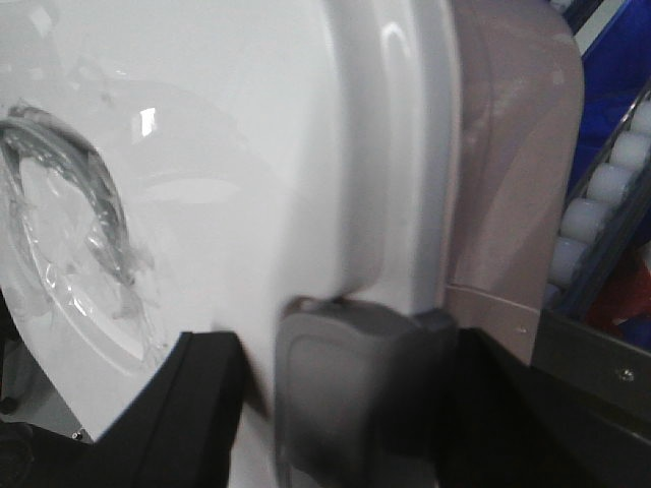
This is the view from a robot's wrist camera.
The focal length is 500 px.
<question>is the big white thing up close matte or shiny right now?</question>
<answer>shiny, with bright reflections</answer>
<question>What is the depth value of the spot seen at (509, 151)? (Unit: cm) Roughly is fine.</question>
<answer>9 centimetres</answer>
<question>Between pixel (66, 161) and pixel (462, 393), which is further from where the shot was taken?</question>
<answer>Pixel (66, 161)</answer>
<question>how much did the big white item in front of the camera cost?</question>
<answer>can't tell the price from the photo.</answer>
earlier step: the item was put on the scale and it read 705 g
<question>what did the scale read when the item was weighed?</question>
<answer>it read 705 g.</answer>
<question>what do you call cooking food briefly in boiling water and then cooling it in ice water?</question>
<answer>blanching</answer>
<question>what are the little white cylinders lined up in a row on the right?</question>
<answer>rollers</answer>
<question>in the picture how much farther away pixel (48, 453) is than pixel (629, 229)
(Unit: cm) Roughly is fine.</question>
<answer>7 centimetres</answer>
